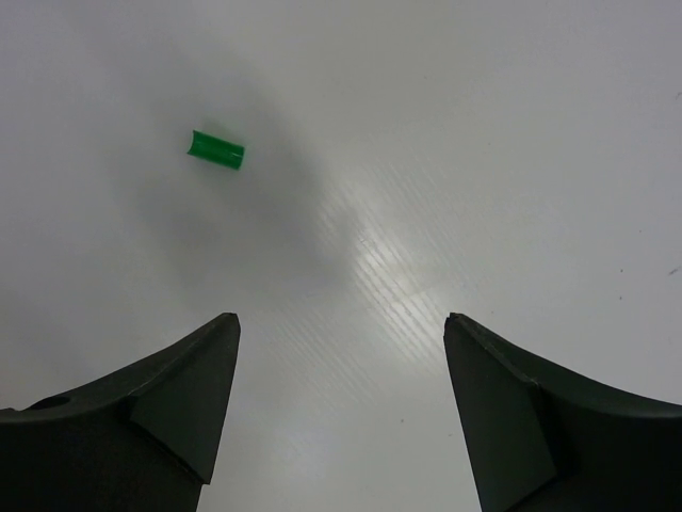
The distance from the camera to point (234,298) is 29.6 centimetres.
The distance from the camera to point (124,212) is 28.0 centimetres.
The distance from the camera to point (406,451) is 32.8 centimetres.
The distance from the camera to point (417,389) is 32.1 centimetres.
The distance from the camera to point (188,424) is 10.2 centimetres.
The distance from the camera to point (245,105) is 27.9 centimetres.
